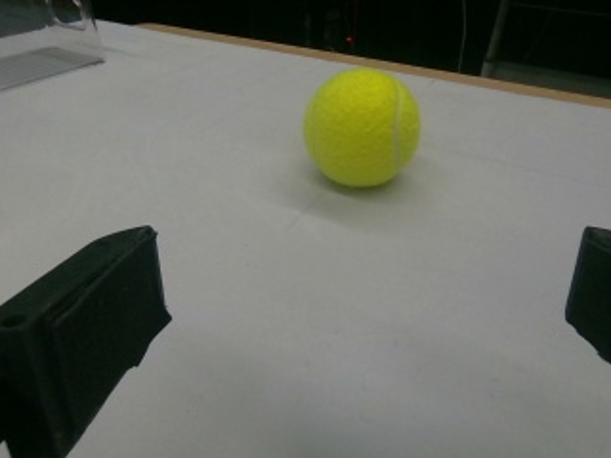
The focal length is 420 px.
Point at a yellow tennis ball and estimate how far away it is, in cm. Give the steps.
Position in the image: (361, 115)
Opposite edges: (361, 69), (361, 186)
Size in the image = 186 − 69 = 117 px
Actual size ≈ 6.2 cm
Distance = focal length × actual size ÷ size in the image = 420 × 6.2 ÷ 117 = 22.3 cm
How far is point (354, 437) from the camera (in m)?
0.135
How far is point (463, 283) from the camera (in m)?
0.192
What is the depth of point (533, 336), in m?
0.169
